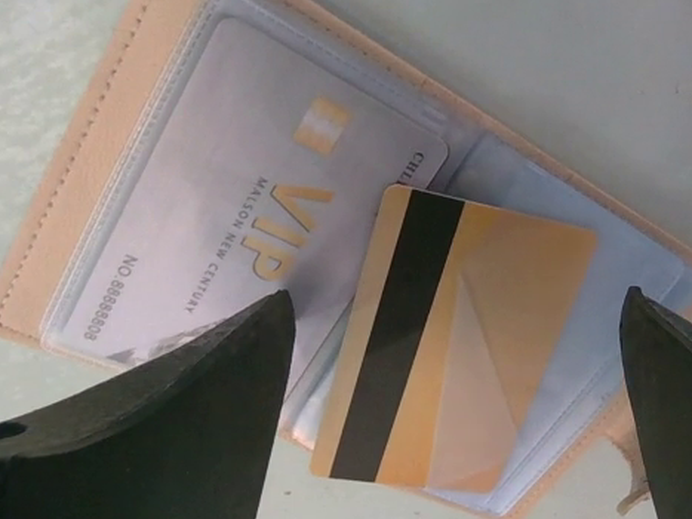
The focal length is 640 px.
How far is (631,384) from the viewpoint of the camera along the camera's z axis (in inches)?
5.25

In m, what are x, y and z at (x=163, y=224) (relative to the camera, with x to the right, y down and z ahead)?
(-0.039, -0.008, 0.151)

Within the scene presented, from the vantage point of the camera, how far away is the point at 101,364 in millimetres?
173

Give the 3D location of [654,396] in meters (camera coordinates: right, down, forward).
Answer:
(0.060, 0.027, 0.117)

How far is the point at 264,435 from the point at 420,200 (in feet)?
0.194

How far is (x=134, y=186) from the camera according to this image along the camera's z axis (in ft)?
0.500

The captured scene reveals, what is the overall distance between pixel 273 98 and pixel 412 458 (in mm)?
102

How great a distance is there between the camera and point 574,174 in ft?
0.500

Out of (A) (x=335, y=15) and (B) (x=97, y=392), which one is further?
(A) (x=335, y=15)

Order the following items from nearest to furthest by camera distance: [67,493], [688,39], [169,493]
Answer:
[67,493] → [169,493] → [688,39]

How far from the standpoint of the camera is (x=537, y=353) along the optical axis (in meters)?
0.164

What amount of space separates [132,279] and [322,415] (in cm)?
5.8

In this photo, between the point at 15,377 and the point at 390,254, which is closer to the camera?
the point at 390,254

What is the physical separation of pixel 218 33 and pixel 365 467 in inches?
4.51

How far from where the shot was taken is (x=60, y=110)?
5.86 inches

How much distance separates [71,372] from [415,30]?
0.121m

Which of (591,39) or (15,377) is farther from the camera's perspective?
(15,377)

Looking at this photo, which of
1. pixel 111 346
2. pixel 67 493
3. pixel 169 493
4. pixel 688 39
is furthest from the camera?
pixel 111 346

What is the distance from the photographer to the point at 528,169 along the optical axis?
0.149 m

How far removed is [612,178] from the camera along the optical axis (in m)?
0.153

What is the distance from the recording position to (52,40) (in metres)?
0.142

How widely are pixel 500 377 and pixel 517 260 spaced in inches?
1.35

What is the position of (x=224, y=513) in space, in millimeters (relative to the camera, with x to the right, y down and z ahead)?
(-19, 42, 113)
